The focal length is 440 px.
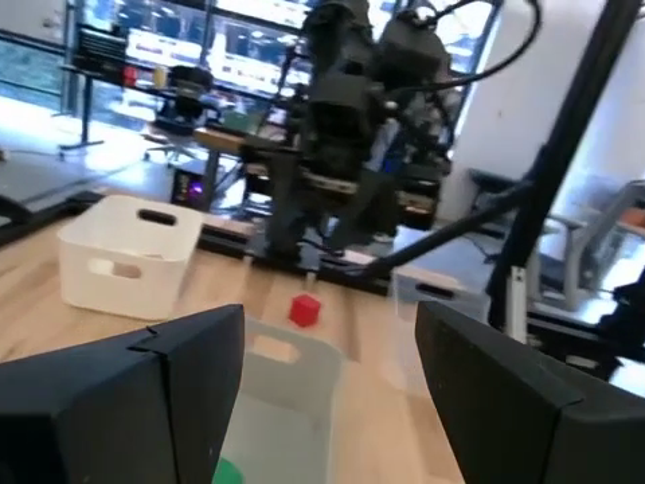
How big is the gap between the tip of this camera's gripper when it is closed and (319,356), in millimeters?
299

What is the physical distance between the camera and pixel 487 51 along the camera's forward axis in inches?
177.78

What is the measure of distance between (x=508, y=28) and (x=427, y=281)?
4650 mm

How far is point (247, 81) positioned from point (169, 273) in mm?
3982

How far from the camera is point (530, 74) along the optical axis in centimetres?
444.6

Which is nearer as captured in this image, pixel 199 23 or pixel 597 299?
pixel 597 299

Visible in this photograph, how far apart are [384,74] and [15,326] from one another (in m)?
0.433

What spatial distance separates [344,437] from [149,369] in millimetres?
388

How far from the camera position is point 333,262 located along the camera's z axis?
0.763 meters

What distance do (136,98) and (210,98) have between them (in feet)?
3.392

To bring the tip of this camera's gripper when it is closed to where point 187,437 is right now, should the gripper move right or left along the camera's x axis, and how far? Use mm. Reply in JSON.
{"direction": "left", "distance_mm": 23}

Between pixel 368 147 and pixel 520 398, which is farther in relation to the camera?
pixel 368 147

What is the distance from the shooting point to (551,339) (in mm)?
757

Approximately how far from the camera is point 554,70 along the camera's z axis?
14.482ft

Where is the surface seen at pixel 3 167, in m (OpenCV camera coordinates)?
(-2.460, -0.577, 3.160)

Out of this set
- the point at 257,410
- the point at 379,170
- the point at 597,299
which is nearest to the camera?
the point at 379,170

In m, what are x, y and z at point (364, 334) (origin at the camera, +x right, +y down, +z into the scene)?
(0.057, 0.127, 0.604)

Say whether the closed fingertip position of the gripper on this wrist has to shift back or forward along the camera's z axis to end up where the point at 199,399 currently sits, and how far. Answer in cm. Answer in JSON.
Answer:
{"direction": "back", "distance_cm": 3.8}

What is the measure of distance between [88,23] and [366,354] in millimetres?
4609

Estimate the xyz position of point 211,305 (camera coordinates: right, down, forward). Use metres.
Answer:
(-0.147, 0.084, 0.564)

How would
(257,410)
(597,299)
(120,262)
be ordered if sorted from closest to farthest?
(257,410), (120,262), (597,299)

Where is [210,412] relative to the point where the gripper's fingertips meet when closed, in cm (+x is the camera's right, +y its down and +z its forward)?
(-2.2, 1.1, -3.3)

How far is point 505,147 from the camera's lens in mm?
4658

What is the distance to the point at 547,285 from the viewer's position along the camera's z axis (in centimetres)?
226.4

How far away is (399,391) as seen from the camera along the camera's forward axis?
19.70 inches

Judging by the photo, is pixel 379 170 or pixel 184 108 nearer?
pixel 379 170

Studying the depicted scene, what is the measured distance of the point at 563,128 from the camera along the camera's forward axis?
0.666 m
